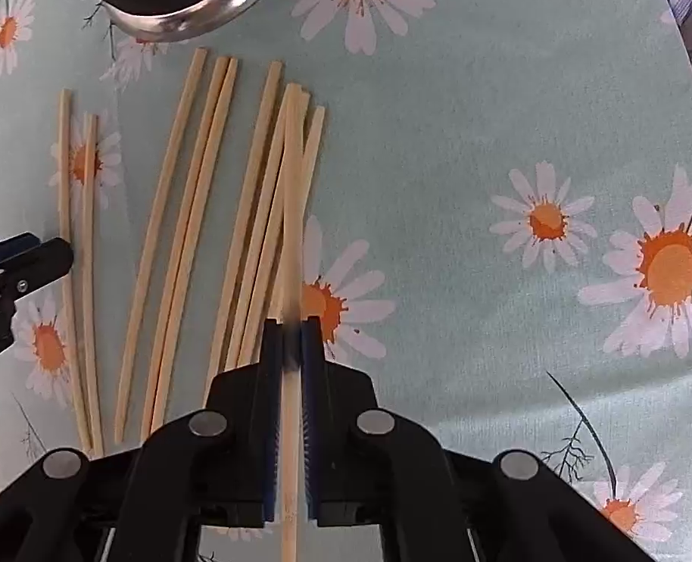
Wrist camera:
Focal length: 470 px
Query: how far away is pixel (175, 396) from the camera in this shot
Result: Looks like 19.6 centimetres.
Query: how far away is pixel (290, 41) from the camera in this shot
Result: Looks like 16.4 centimetres.
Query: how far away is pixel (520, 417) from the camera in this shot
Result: Looks like 16.0 centimetres.
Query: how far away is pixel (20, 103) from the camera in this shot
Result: Looks like 20.6 centimetres.
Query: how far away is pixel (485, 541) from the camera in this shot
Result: Looks like 6.9 centimetres.
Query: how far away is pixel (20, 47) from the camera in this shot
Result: Looks like 20.4 centimetres.
